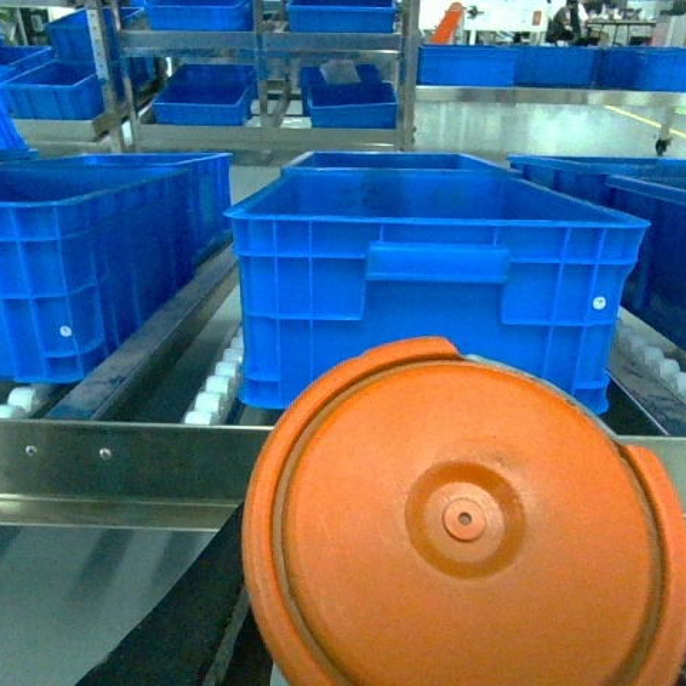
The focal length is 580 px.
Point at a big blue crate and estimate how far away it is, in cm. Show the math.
Position in the image: (359, 260)
Opposite edges: (242, 287), (621, 291)
Size in the image = sqrt((621 - 242)**2 + (291 - 287)**2) = 379 px
Physical size ~ 29.6 cm
Distance = focal length * physical size / size in the image = 580 * 29.6 / 379 = 45.3 cm
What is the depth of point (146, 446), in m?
0.436
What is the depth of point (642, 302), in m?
0.742
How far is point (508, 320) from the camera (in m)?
0.449
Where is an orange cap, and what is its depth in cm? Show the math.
Position in the image: (452, 528)
Opposite edges: (245, 512), (680, 512)
Size in the image = 680 - 245 = 435 px
Physical size ~ 5.0 cm
Distance = focal length * physical size / size in the image = 580 * 5.0 / 435 = 6.7 cm
